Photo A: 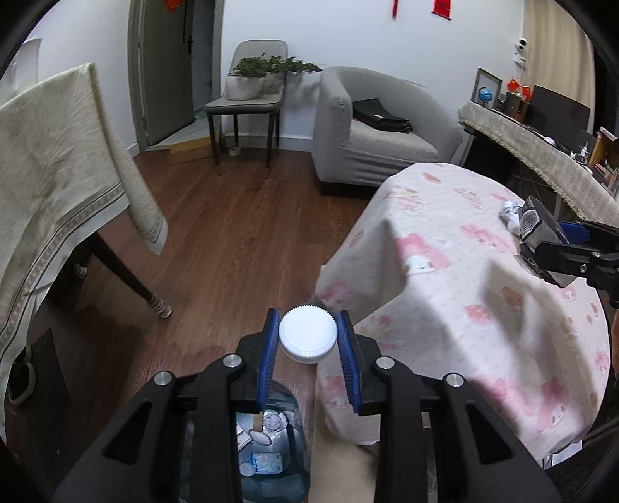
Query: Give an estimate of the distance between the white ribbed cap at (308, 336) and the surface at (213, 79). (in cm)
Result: 181.5 cm.
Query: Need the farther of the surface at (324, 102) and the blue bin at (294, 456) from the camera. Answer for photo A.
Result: The surface at (324, 102).
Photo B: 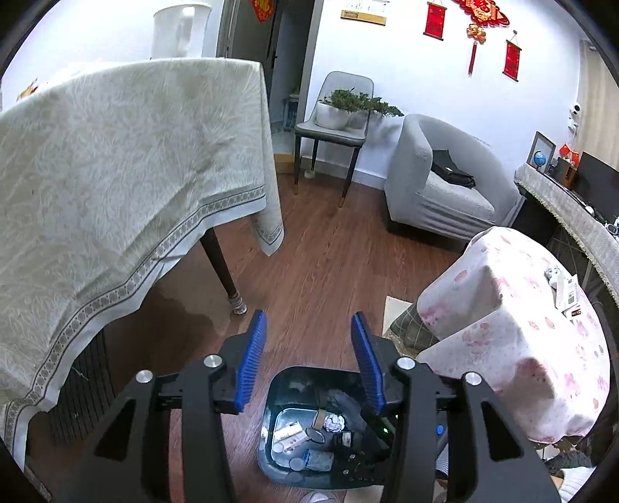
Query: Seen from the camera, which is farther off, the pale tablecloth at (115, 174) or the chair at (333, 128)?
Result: The chair.
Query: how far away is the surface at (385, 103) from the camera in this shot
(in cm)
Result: 119.2 cm.
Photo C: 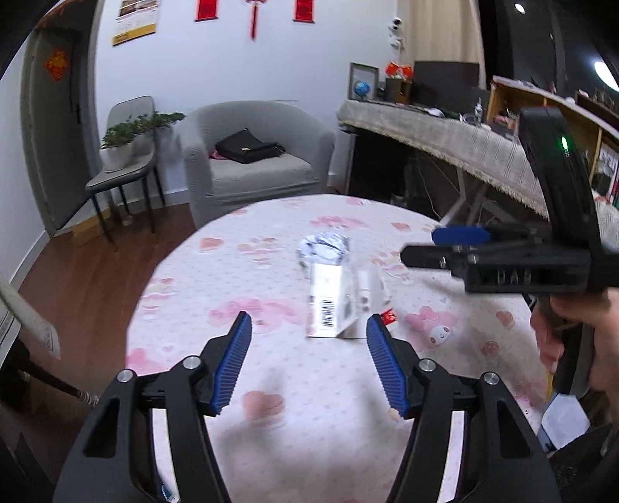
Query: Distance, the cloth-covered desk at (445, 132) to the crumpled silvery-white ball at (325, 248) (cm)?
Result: 91.6 cm.
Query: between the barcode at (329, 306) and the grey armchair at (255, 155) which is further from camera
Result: The grey armchair.
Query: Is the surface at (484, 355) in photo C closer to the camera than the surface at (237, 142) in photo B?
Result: Yes.
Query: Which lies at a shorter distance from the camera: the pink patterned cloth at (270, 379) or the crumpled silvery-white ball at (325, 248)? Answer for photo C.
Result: The pink patterned cloth.
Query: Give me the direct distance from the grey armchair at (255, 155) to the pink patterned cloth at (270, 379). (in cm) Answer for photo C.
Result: 112.8 cm.
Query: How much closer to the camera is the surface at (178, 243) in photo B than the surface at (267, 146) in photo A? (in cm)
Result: 85.8 cm.
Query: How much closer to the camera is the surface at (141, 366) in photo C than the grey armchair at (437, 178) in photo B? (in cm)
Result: 96.7 cm.
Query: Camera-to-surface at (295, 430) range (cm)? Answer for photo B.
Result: 50.5 cm.
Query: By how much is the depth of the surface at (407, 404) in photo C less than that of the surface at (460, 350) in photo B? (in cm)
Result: 22.1 cm.
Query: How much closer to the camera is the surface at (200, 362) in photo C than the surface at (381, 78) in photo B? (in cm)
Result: 115.5 cm.
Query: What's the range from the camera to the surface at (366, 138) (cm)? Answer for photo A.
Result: 93.8 cm.
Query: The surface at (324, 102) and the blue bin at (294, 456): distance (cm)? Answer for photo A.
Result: 124.9 cm.
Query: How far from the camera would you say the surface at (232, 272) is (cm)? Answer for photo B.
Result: 91.7 cm.
